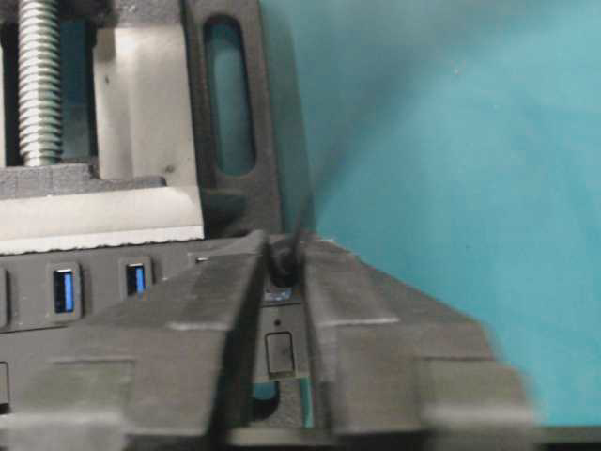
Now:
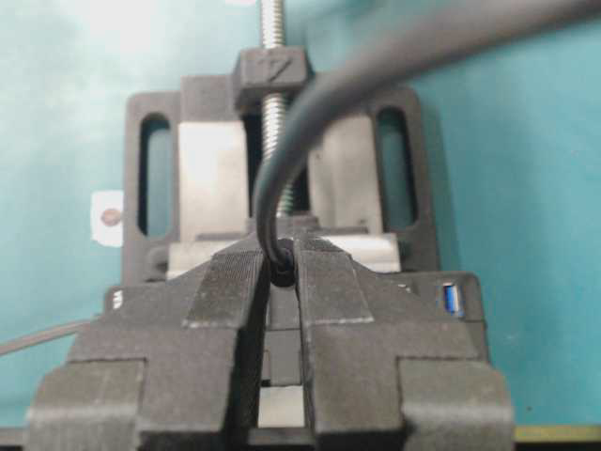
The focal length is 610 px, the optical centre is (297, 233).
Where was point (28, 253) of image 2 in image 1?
out of view
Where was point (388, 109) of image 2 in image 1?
[219, 16]
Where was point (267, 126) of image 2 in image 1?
[24, 35]
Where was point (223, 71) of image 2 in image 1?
out of view
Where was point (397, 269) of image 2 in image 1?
[200, 234]
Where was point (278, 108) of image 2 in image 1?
[41, 10]
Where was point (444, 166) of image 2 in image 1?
[295, 94]
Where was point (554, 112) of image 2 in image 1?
[436, 23]
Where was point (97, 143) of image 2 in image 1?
out of view
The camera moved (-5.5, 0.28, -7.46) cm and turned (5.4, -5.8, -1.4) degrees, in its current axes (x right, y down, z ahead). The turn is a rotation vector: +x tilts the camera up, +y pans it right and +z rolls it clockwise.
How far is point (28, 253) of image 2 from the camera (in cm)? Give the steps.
Same point in image 1: out of view, so can't triangulate
Depth by eye ~ 31.5 cm
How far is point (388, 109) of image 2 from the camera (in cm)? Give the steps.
Same point in image 1: (219, 16)
Lens distortion: small
Without the rotation = (219, 16) rotated by (-5.4, 5.8, 1.4) degrees = (287, 79)
Shift in x = 287 - 388 = -101 px
Pixels from centre = 287 - 297 = -10 px
Depth = (focal length * move right - pixels from centre * move ahead) / shift = (610 * (-5.5) - (-10) * (-7.46)) / (-101) = (-3355 - 74.6) / (-101) = -3429.6 / (-101) = 34.0 cm
